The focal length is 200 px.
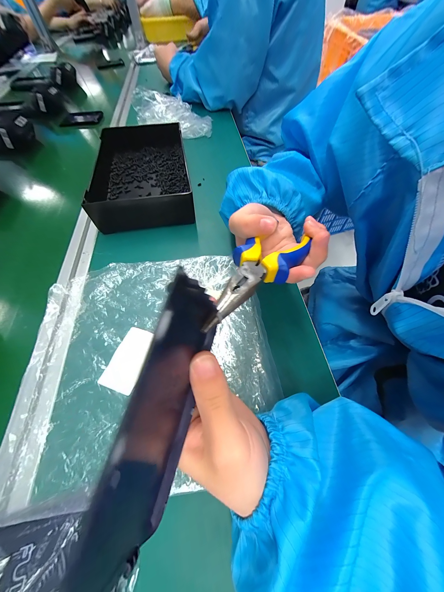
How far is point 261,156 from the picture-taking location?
72.7 cm

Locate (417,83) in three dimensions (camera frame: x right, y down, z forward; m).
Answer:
(0.120, -0.130, 0.125)

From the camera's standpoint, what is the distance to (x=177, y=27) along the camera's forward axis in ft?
3.350

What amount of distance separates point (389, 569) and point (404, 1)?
2.995 meters

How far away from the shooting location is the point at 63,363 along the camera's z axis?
23.3cm

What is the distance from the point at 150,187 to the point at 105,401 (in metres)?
0.368

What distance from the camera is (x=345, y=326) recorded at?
0.317 m

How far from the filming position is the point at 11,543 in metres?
0.154

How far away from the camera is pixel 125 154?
17.53 inches

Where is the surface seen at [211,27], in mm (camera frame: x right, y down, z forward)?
(-25, -619, 471)

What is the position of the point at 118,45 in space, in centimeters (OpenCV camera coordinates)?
(-52.0, -125.5, 102.2)

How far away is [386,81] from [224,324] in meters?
0.239

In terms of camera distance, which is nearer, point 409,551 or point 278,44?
point 409,551

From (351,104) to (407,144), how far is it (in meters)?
0.123

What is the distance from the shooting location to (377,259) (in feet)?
0.848

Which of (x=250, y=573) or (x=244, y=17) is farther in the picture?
(x=244, y=17)

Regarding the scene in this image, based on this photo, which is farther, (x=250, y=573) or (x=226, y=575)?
(x=226, y=575)

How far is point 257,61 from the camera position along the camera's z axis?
0.511m

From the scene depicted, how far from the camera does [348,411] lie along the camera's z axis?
6.50 inches

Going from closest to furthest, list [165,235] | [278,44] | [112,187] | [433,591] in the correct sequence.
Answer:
1. [433,591]
2. [165,235]
3. [112,187]
4. [278,44]

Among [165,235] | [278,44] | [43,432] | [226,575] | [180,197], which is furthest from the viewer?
[278,44]

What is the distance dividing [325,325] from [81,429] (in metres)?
0.354

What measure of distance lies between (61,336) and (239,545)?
26.0 cm
